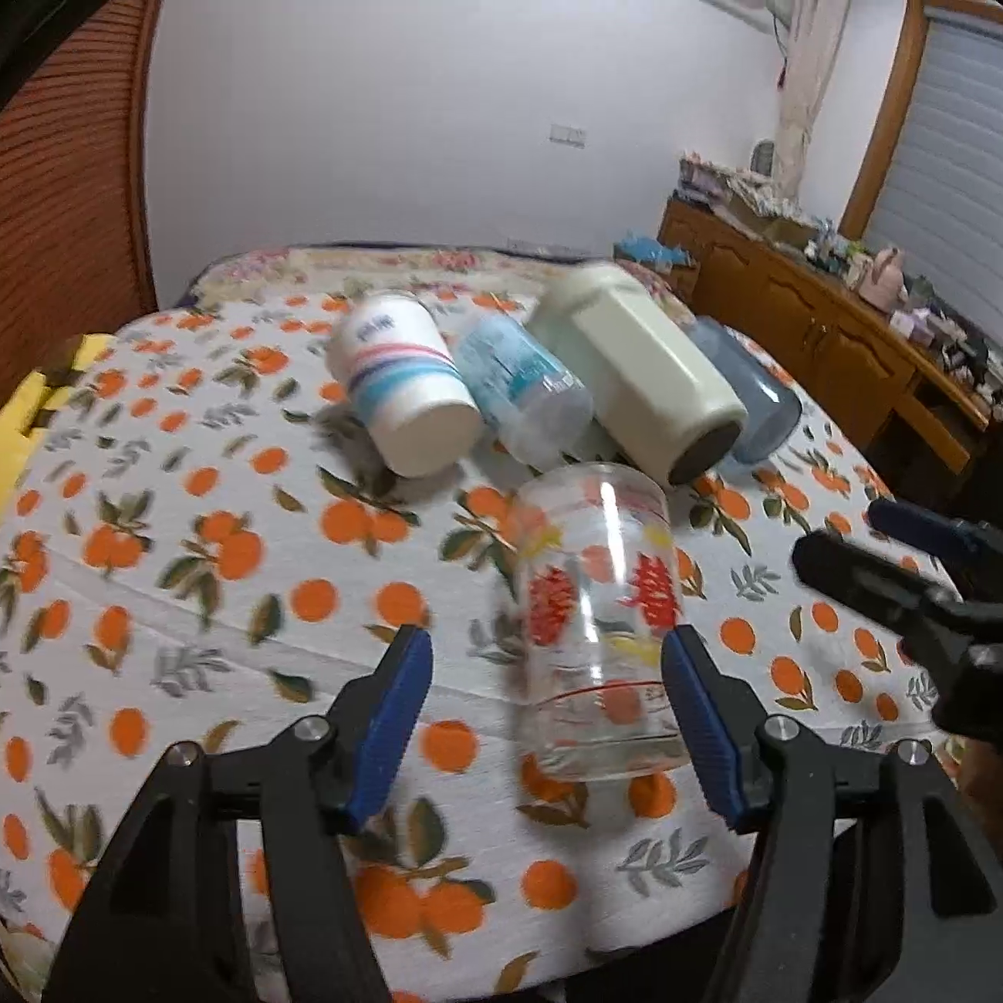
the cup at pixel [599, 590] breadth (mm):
50
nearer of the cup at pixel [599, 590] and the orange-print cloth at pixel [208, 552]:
cup
